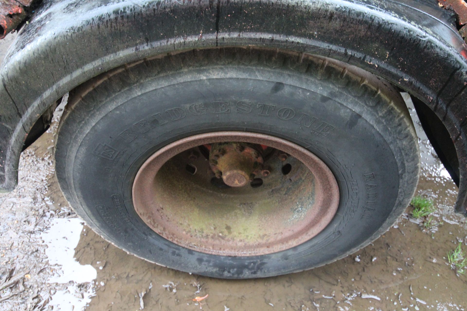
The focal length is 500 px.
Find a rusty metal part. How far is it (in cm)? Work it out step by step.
Position in the image: (234, 205)
Edge pixels: (133, 195), (338, 203)
Size in the image = sqrt((338 - 133)^2 + (203 - 195)^2) = 205 px
True size: about 50.4 cm
Distance from the camera = focal length * true size / size in the image = 500 * 50.4 / 205 = 122.9 cm
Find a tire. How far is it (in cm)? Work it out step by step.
Position in the image: (271, 87)
Edge pixels: (58, 143), (416, 149)
Size in the image = sqrt((416 - 58)^2 + (149 - 143)^2) = 358 px
True size: about 69.3 cm
Distance from the camera = focal length * true size / size in the image = 500 * 69.3 / 358 = 96.8 cm
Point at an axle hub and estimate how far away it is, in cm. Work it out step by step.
Position in the image: (236, 162)
Edge pixels: (209, 159), (263, 165)
Size in the image = sqrt((263 - 209)^2 + (165 - 159)^2) = 54 px
True size: about 13.2 cm
Distance from the camera = focal length * true size / size in the image = 500 * 13.2 / 54 = 122.2 cm
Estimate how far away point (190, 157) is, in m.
1.32
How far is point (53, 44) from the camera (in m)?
0.84
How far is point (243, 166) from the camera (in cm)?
120.1
